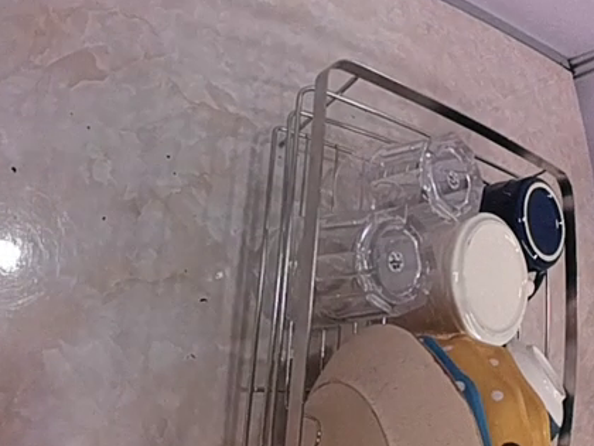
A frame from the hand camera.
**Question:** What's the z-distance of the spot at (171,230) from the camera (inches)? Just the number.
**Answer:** 13.5

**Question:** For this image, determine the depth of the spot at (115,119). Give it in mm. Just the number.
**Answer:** 332

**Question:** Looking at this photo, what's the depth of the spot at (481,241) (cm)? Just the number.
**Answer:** 35.2

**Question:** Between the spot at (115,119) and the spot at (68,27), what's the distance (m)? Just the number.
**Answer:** 0.082

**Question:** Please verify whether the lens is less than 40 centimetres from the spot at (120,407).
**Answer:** Yes.

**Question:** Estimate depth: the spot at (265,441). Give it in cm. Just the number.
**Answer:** 35.1

